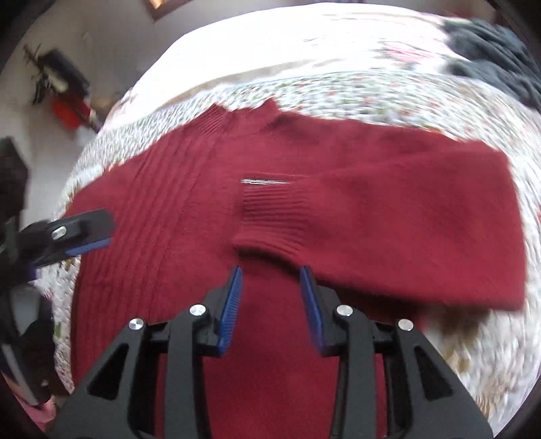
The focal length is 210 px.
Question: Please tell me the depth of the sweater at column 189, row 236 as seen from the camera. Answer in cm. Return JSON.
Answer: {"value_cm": 20.8}

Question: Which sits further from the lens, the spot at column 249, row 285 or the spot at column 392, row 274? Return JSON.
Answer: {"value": "spot at column 249, row 285"}

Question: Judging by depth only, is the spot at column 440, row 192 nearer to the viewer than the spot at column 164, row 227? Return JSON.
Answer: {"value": true}

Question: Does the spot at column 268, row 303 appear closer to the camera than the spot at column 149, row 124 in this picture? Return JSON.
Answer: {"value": true}

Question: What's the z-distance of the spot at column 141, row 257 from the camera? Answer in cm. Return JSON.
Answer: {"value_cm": 21.3}

